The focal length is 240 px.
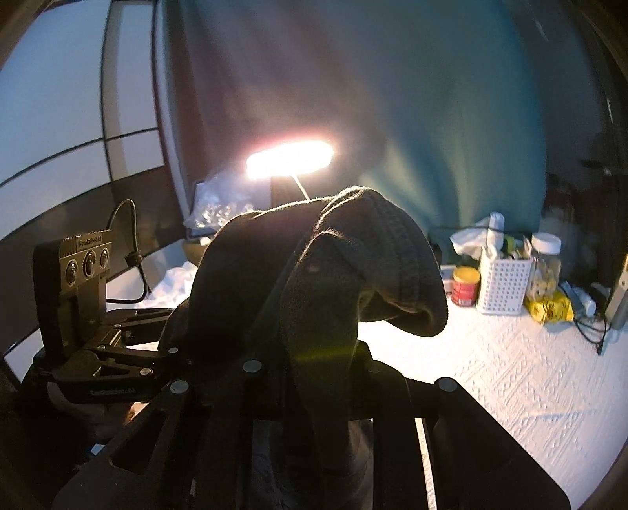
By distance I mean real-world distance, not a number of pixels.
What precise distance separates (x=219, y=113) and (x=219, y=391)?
713 mm

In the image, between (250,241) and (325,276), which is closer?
(325,276)

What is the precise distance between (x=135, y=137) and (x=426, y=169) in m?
0.76

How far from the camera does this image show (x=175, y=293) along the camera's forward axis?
1.686ft

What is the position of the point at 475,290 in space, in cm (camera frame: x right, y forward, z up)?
(30.9, 37.9, -6.7)

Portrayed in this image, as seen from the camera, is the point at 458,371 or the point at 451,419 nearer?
the point at 451,419

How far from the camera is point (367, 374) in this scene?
8.1 centimetres

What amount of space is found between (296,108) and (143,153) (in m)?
0.47

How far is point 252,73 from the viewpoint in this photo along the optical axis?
1.499ft

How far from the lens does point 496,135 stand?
10.39 inches

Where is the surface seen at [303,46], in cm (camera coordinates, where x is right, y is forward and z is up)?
(-1.5, 35.9, 42.8)

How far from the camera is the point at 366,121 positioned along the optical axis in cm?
38.9

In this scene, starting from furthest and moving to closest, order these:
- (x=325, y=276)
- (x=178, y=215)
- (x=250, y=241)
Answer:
1. (x=178, y=215)
2. (x=250, y=241)
3. (x=325, y=276)

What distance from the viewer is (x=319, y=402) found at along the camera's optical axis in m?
0.07

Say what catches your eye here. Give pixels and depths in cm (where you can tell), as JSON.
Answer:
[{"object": "white textured tablecloth", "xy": [510, 373]}, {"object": "yellow packet", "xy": [550, 308]}, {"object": "garment", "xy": [314, 283], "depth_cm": 8.5}, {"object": "white basket", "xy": [502, 286], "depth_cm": 32.5}, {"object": "jar", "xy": [544, 263]}, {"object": "red tin", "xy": [465, 285], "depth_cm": 38.3}]

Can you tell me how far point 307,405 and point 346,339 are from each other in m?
0.03

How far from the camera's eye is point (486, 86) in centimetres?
22.3

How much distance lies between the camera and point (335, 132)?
0.44 meters
